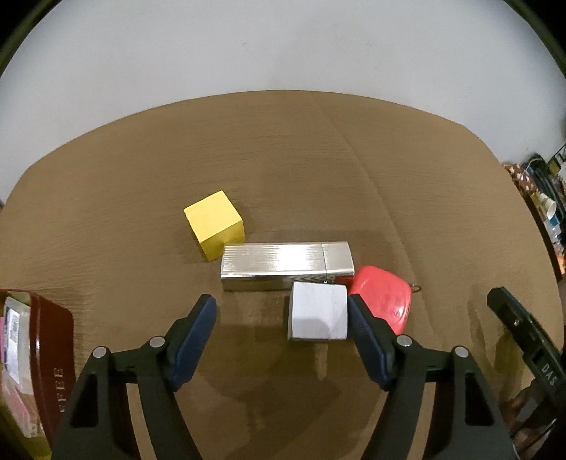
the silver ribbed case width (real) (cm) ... 2.8
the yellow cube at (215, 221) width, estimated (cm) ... 3.0
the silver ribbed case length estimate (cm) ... 7.9
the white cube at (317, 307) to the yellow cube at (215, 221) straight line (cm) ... 7.9
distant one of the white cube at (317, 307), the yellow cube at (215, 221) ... yellow cube
